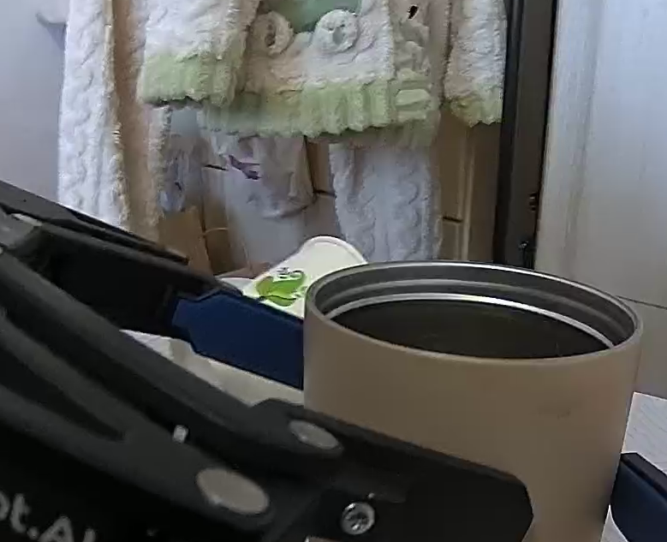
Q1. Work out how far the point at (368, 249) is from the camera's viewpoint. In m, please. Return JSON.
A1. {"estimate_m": 1.025}

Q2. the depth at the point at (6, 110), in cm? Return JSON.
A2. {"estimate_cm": 119.3}

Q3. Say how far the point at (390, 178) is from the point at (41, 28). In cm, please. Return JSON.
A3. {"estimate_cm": 84.7}

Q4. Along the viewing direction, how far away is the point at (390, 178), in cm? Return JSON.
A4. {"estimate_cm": 98.0}

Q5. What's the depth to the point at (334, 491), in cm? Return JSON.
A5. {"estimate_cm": 7.6}

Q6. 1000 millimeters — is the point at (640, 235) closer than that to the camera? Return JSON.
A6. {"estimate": true}

